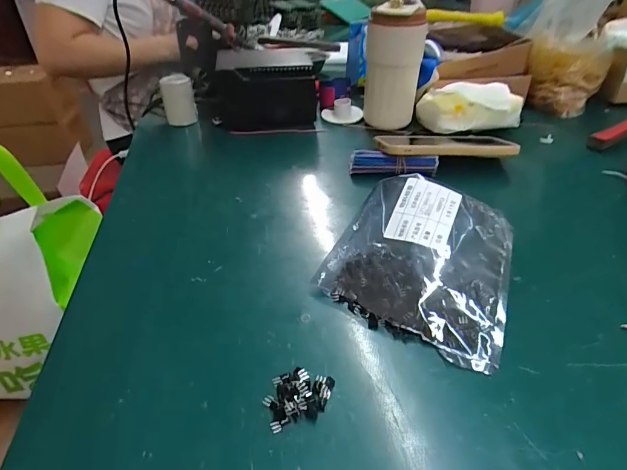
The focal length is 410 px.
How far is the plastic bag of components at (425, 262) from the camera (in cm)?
33.4
